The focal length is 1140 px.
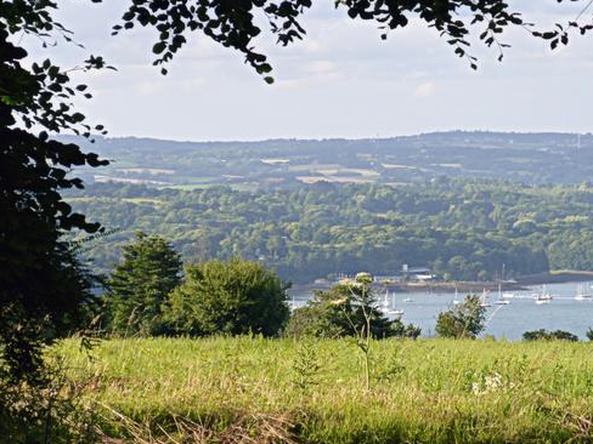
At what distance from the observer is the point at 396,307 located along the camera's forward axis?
60051 mm

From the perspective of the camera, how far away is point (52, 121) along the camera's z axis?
7.46 meters

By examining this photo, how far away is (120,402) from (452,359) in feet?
22.7

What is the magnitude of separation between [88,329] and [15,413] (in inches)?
68.3

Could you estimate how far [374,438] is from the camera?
16145mm

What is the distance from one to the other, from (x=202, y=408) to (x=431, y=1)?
10519mm

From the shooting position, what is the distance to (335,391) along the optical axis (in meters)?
17.6

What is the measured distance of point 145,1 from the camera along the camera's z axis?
327 inches

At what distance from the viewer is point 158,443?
16.5 meters

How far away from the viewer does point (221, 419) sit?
666 inches

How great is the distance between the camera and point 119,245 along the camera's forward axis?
60.9m

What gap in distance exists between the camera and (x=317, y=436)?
16.2 meters

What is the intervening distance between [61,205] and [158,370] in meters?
14.9

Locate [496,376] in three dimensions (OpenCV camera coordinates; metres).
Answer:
(3.27, 2.55, 18.54)

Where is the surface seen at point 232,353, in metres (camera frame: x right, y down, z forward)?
(-1.22, 2.59, 22.82)

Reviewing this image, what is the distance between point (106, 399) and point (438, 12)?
11.3 m

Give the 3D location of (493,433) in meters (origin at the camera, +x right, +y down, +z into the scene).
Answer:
(2.78, 3.00, 15.93)
